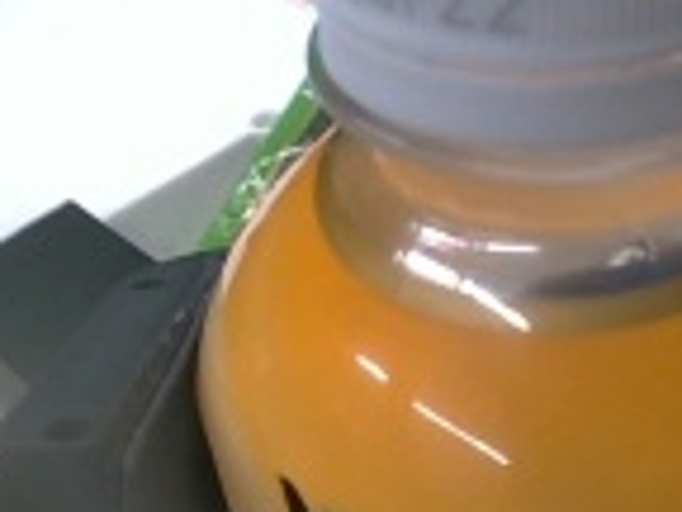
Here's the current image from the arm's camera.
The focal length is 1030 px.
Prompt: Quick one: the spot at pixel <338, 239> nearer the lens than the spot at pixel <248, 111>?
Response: Yes.

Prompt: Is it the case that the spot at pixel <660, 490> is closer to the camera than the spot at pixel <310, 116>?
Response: Yes.

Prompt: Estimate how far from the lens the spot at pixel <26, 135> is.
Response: Around 477 mm.

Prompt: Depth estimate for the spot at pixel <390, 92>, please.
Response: Around 61 mm.

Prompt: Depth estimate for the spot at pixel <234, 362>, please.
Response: Around 78 mm.

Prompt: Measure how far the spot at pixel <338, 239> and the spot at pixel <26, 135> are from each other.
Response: Around 430 mm.

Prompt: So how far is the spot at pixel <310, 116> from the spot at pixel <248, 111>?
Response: Around 110 mm.

